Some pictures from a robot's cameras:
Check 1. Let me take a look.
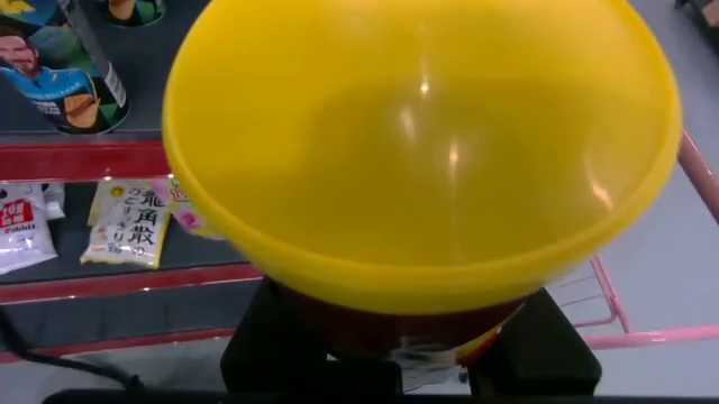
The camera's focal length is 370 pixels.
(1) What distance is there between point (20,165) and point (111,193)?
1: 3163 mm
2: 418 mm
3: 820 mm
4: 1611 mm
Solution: 2: 418 mm
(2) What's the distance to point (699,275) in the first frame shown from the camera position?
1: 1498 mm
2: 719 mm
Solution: 1: 1498 mm
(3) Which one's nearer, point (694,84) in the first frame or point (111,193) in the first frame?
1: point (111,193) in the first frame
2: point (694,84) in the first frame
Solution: 1: point (111,193) in the first frame
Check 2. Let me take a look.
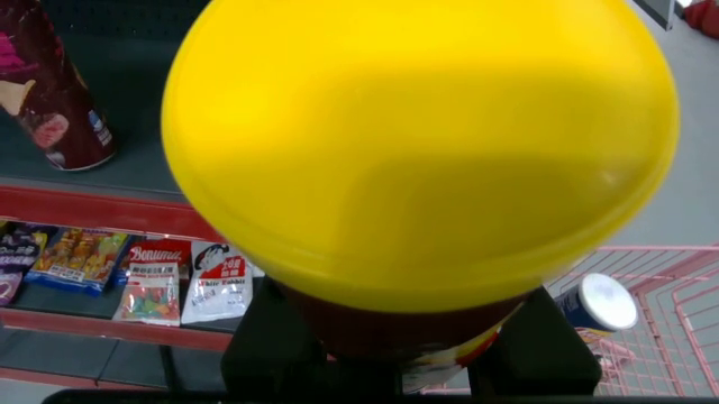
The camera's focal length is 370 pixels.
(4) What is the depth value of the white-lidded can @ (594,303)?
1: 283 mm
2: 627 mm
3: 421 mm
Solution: 3: 421 mm
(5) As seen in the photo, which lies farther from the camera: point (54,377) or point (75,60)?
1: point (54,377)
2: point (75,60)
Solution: 1: point (54,377)
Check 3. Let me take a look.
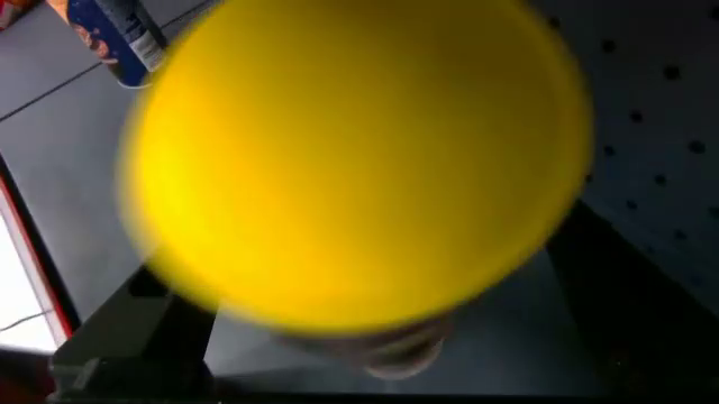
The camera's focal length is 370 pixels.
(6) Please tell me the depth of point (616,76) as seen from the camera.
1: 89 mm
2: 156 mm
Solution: 2: 156 mm
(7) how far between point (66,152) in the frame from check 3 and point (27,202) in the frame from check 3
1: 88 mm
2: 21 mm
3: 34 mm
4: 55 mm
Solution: 4: 55 mm
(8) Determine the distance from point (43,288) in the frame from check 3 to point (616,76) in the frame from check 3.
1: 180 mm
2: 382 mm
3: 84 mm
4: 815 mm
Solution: 2: 382 mm
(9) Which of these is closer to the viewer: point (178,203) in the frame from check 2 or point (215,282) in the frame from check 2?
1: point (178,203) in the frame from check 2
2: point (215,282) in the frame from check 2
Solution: 1: point (178,203) in the frame from check 2
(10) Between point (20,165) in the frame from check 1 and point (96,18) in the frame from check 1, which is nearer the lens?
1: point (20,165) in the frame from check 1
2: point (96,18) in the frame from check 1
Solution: 1: point (20,165) in the frame from check 1
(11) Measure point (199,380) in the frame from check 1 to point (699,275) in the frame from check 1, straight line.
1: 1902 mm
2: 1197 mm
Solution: 1: 1902 mm
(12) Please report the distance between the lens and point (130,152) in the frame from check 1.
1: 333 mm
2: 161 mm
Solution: 1: 333 mm
